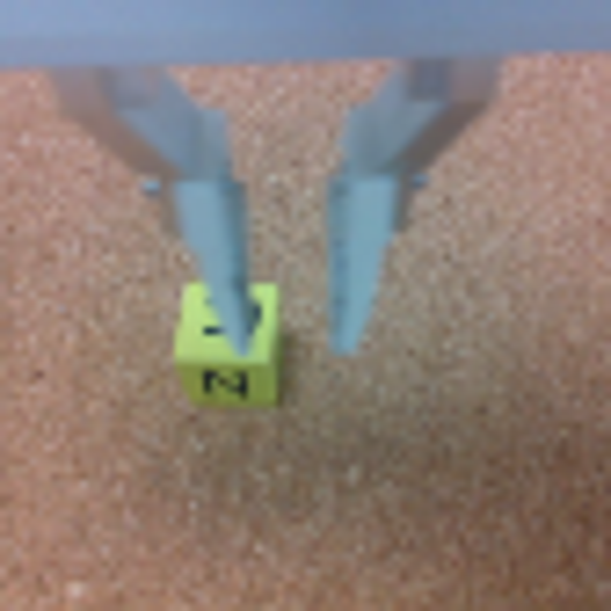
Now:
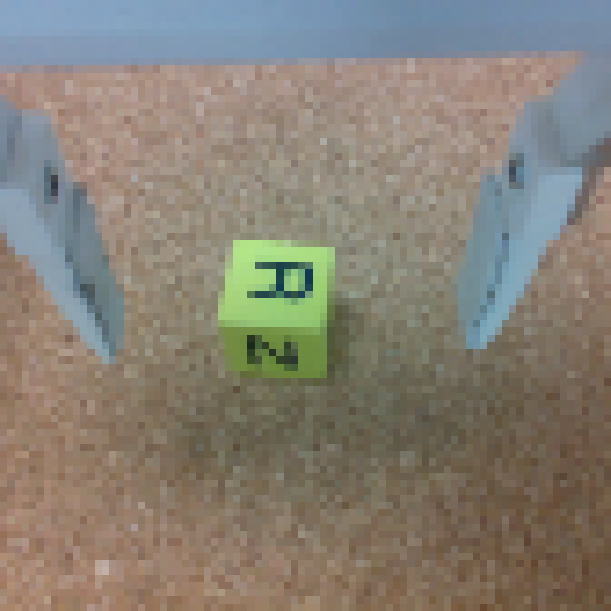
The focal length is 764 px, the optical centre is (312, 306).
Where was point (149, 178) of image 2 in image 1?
[105, 222]
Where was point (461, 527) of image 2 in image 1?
[402, 534]
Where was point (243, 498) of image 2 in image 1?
[203, 518]
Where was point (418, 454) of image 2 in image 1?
[361, 470]
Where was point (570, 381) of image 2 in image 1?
[498, 396]
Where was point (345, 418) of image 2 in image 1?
[295, 440]
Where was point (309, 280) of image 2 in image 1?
[256, 316]
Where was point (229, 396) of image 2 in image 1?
[188, 425]
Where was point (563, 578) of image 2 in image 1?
[493, 575]
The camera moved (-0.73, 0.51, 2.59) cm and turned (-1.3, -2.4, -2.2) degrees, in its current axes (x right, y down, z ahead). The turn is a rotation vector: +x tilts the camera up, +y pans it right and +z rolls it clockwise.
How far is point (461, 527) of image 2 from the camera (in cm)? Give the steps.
Match in image 1: (402, 534)
Lens distortion: small
With the camera's turn undone = (402, 534) rotated by (1.3, 2.4, 2.2) degrees = (425, 520)
Shift in x = 425 - 461 = -36 px
Pixels from centre = 425 - 312 = 113 px
Depth = (focal length · move right - pixels from centre · move ahead) / shift = (764 · (-0.73) - 113 · 2.59) / (-36) = (-557.72 - 292.67) / (-36) = -850.39 / (-36) = 23.6 cm
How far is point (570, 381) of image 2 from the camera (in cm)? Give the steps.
Match in image 1: (498, 396)
Lens distortion: small
With the camera's turn undone = (498, 396) rotated by (1.3, 2.4, 2.2) degrees = (528, 387)
Shift in x = 528 - 570 = -42 px
Pixels from centre = 528 - 312 = 216 px
Depth = (focal length · move right - pixels from centre · move ahead) / shift = (764 · (-0.73) - 216 · 2.59) / (-42) = (-557.72 - 559.44) / (-42) = -1117.16 / (-42) = 26.6 cm
